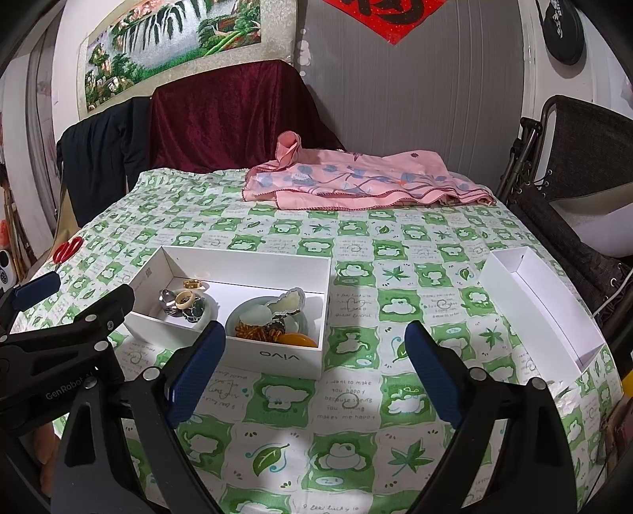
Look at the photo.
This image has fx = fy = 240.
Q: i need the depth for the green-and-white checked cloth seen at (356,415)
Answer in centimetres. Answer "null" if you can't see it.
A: 14.1
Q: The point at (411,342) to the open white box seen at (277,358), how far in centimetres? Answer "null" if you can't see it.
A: 9.0
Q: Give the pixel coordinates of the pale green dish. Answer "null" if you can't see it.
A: (299,320)
